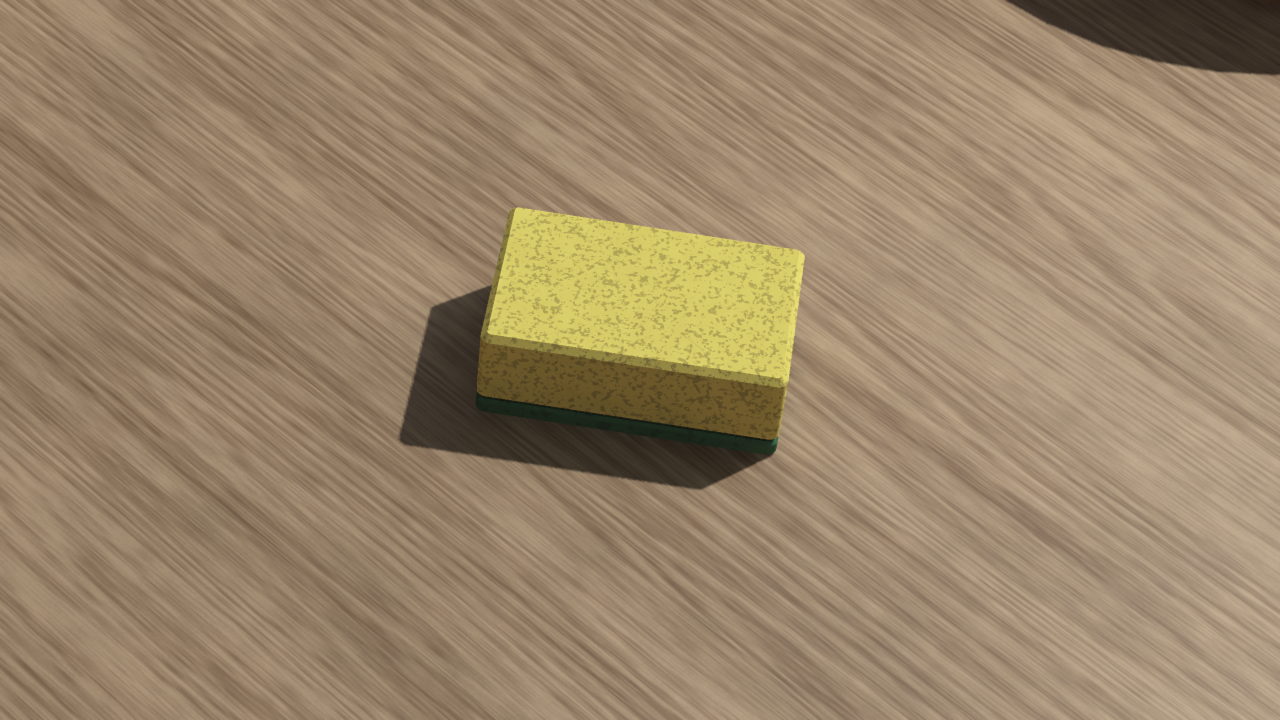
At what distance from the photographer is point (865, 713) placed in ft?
3.091

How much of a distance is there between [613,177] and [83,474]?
219 mm

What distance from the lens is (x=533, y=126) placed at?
1.109 meters

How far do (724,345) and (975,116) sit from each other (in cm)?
18.4

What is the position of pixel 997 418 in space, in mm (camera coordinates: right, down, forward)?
(114, 19, 1031)

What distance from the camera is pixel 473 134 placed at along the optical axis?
110.3cm

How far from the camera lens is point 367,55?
1127 millimetres

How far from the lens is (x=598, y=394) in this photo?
100.0 centimetres

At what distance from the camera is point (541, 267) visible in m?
1.012

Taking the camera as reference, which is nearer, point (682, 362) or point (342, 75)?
point (682, 362)

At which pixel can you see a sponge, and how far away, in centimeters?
(640,331), 99.6 centimeters

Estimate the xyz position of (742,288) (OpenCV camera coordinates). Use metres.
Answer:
(0.032, -0.022, 1.014)

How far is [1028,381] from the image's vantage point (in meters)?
1.044

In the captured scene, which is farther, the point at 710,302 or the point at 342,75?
the point at 342,75

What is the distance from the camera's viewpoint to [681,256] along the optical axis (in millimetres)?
1021

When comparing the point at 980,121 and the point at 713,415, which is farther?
the point at 980,121

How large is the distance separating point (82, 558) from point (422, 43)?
0.858 feet

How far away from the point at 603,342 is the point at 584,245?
0.043m
